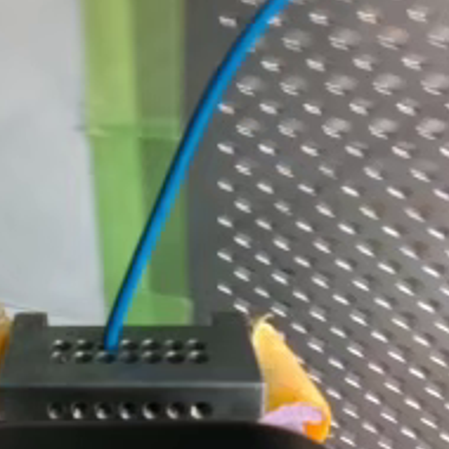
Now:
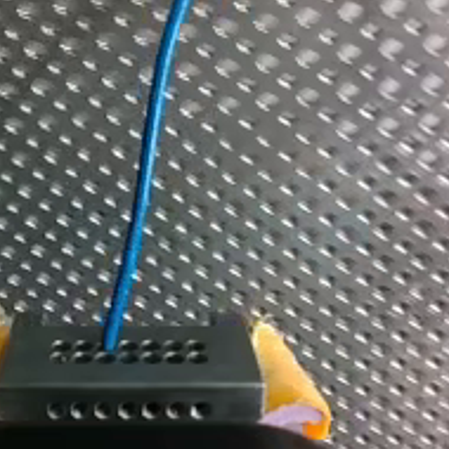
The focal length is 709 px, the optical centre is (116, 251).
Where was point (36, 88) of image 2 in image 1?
[369, 170]
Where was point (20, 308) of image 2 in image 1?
hidden
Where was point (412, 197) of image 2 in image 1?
out of view
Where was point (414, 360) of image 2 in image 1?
out of view
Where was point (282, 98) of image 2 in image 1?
out of view
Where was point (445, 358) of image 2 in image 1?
out of view
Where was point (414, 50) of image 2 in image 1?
out of view
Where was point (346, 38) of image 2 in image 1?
out of view
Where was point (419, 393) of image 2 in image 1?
out of view
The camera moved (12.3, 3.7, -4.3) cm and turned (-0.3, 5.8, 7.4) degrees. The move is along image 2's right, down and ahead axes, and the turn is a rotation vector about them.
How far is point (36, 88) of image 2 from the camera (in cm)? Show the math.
In image 1: (369, 170)
Lens distortion: small
With the camera's turn undone = (369, 170) rotated by (0.3, -5.8, -7.4) degrees = (279, 142)
Disparity in x = 279 - 36 = 243 px
Pixels from centre = 279 - 116 = 163 px
Depth = (focal length × move right - pixels from centre × move ahead) / disparity = (709 × 12.3 - 163 × (-4.3)) / 243 = (8720.7 - (-700.9)) / 243 = 9421.6 / 243 = 38.8 cm
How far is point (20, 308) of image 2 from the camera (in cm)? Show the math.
In image 1: hidden, so can't triangulate
Depth ≈ 46.2 cm
